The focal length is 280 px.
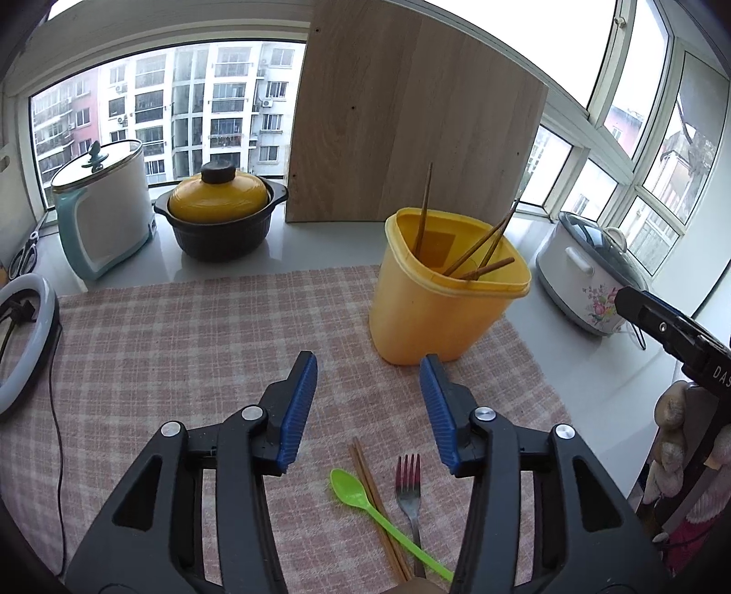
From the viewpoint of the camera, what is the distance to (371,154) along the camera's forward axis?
1.406 ft

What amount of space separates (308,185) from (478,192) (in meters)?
0.378

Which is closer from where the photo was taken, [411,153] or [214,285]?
[214,285]

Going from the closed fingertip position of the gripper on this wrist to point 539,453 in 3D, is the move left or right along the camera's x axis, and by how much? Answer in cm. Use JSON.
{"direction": "right", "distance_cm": 5.0}

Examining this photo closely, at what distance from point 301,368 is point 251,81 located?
514 millimetres

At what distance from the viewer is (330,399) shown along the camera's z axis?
257 mm

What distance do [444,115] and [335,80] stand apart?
210mm

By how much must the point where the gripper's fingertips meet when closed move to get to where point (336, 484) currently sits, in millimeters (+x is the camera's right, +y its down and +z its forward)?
(-25, 126, 60)

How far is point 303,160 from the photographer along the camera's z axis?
391 mm

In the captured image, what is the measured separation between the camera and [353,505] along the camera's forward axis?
182 mm

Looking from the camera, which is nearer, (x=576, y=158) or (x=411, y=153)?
(x=411, y=153)

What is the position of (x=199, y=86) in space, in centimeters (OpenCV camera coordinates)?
(-29.3, -35.6, 33.1)

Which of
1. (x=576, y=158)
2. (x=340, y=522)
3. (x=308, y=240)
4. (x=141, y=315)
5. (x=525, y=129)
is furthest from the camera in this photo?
(x=576, y=158)

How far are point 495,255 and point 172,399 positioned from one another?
37.3 cm

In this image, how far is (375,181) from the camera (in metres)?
0.464

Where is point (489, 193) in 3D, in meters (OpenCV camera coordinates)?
(0.285, -0.223, 0.585)

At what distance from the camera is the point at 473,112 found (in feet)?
1.430

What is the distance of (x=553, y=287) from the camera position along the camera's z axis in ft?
1.531

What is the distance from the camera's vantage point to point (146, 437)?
6.71 inches

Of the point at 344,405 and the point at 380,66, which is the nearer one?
the point at 344,405

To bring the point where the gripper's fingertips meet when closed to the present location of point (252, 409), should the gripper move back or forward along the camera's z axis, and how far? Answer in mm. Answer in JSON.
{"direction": "back", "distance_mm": 56}

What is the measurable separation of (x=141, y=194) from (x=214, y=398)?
30.9 cm

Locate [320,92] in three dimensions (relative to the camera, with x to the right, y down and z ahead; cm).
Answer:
(-6.6, -28.2, 33.0)

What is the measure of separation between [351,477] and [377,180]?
1.439 feet

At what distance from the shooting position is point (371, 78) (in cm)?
34.0

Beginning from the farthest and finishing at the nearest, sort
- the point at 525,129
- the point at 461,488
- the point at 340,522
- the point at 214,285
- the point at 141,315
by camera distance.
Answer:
the point at 525,129, the point at 214,285, the point at 141,315, the point at 461,488, the point at 340,522

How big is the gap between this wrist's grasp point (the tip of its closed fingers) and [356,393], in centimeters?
15.5
